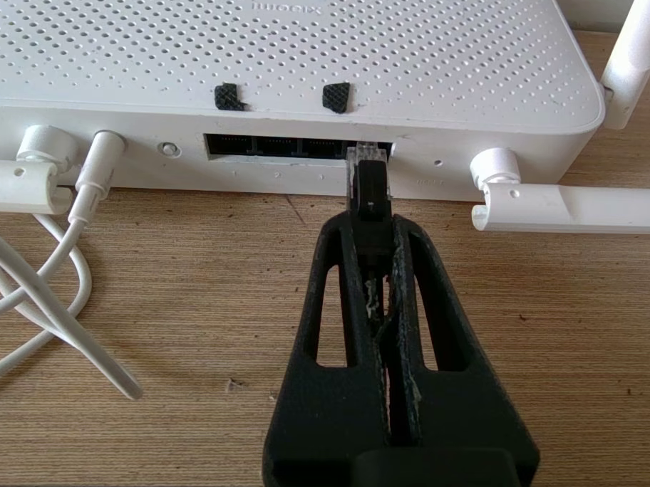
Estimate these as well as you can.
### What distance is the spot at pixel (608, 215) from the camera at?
5.3in

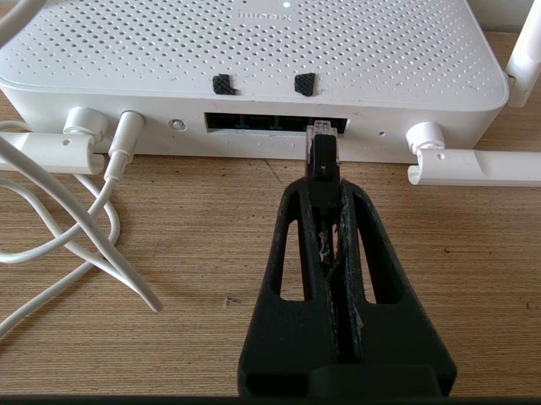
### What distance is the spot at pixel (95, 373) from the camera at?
4.6in

